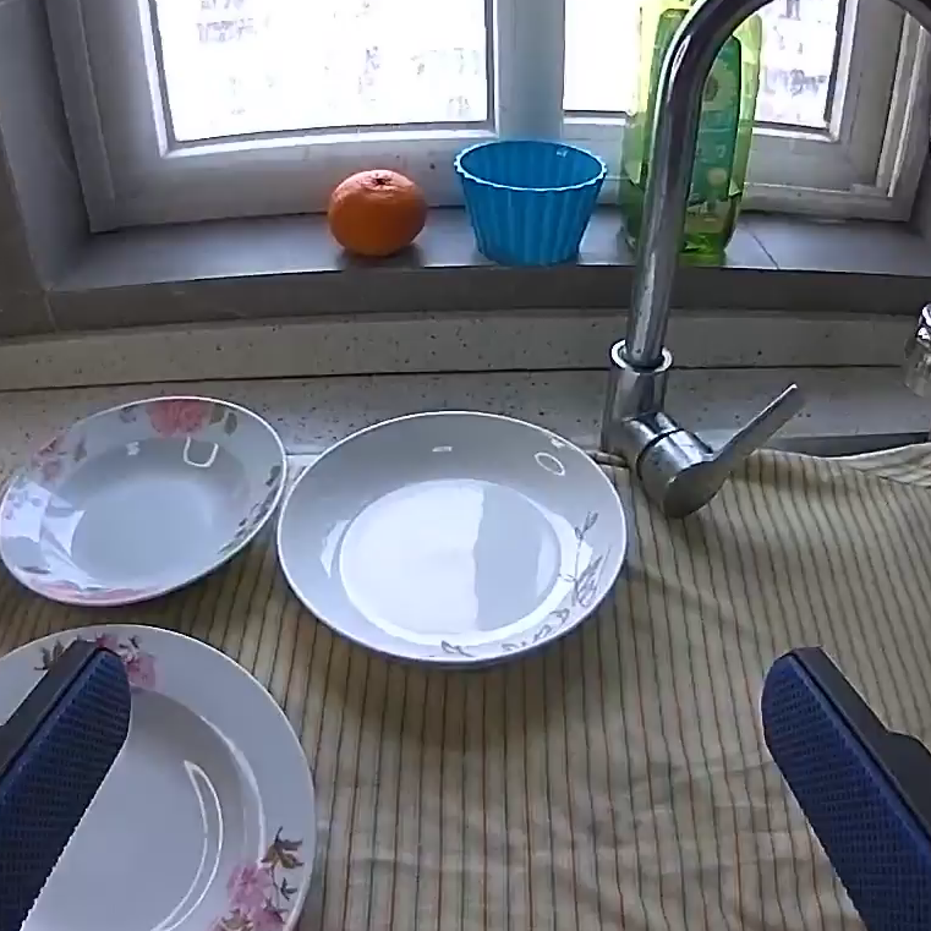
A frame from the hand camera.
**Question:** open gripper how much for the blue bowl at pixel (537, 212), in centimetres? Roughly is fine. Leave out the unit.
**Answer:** 9

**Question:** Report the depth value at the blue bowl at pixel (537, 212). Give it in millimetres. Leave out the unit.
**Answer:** 510

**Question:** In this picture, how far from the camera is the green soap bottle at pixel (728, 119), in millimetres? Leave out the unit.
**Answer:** 485

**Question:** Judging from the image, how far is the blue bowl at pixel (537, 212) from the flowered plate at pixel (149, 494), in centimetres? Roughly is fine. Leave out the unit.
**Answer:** 32

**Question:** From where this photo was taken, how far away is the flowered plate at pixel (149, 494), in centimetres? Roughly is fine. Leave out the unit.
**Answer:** 44

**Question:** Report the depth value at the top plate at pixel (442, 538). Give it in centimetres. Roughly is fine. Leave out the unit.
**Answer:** 41

